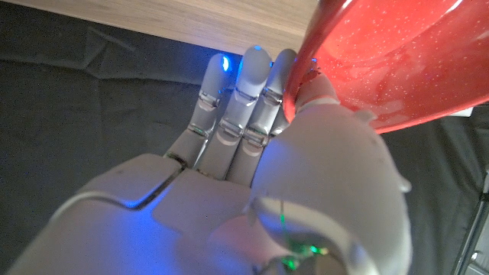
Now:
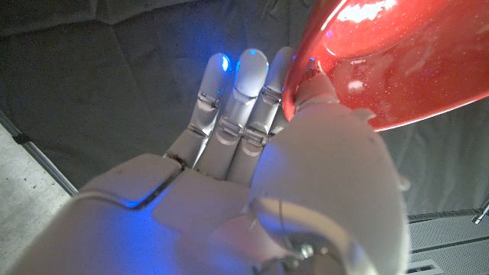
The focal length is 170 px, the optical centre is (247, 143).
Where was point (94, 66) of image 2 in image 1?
[59, 106]
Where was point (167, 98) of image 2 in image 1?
[130, 157]
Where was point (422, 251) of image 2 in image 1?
out of view
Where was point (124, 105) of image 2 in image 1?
[75, 152]
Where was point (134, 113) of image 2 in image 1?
[83, 163]
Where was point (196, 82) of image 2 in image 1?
[168, 148]
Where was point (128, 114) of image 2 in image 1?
[76, 163]
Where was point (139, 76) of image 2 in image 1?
[107, 129]
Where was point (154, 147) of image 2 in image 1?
hidden
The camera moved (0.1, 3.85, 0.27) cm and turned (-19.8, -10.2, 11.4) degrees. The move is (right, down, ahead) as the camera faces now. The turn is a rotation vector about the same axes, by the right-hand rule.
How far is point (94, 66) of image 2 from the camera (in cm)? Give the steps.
Same point in image 1: (59, 106)
Lens distortion: small, but non-square pixels can throw off triangulation
Estimated depth ≈ 41.0 cm
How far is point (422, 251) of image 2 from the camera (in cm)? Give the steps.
Same point in image 1: out of view, so can't triangulate
Estimated depth ≈ 81.7 cm
